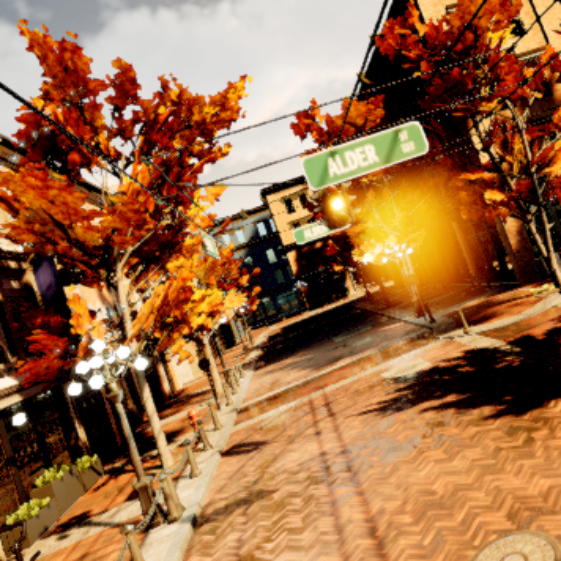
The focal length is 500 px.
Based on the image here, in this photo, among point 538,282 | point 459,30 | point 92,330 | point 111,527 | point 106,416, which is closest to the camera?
point 111,527

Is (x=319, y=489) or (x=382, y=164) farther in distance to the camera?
(x=319, y=489)

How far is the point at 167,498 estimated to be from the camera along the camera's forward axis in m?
10.6

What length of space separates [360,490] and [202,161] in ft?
35.1

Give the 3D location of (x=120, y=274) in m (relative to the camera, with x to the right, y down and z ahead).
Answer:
(-4.31, -0.28, 15.13)

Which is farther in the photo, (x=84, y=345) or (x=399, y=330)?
(x=399, y=330)

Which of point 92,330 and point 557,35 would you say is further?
point 557,35

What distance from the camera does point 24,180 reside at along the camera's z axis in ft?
39.2

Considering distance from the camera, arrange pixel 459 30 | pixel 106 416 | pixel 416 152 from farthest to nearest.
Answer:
pixel 106 416, pixel 459 30, pixel 416 152

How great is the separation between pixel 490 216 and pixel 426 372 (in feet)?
22.5

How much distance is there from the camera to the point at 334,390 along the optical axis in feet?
53.3

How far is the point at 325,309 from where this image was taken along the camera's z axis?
52.1m

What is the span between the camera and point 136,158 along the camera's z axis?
13757 mm

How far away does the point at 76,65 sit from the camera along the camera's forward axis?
13.6 meters

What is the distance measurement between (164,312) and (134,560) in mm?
6590

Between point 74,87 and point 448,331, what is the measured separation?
13.8 m

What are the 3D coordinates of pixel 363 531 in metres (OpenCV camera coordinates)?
(1.21, 3.41, 7.36)

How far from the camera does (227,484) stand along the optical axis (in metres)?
11.9

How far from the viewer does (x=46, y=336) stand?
12.9m

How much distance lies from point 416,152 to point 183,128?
33.5 feet

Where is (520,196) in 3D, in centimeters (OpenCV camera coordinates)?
(787, -275, 1526)

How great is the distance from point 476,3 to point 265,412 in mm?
14528

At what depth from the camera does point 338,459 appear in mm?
10407
